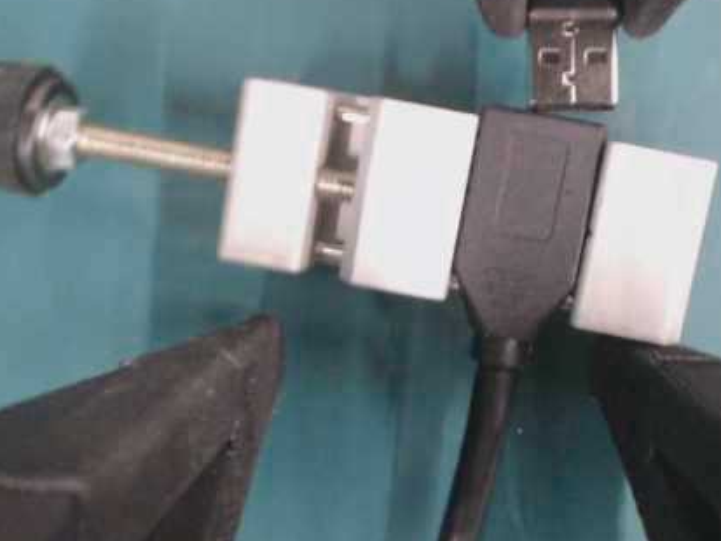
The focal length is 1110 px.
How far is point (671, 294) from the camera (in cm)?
14.4
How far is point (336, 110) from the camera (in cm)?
15.6
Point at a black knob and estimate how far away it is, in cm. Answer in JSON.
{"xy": [14, 96], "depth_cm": 15.2}
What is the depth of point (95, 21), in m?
0.179
